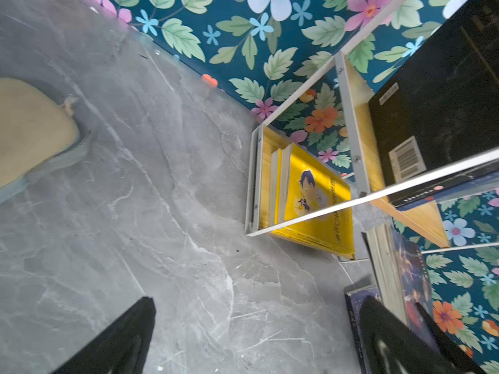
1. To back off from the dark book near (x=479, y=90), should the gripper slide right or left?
Left
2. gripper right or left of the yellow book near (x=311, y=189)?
Left
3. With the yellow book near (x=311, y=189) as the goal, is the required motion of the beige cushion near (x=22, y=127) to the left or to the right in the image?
Right
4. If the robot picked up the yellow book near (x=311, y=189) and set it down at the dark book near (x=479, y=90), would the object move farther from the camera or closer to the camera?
Closer
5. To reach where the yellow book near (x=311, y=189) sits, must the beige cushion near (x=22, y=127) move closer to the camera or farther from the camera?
Farther
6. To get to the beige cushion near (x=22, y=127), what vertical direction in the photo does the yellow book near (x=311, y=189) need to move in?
Up
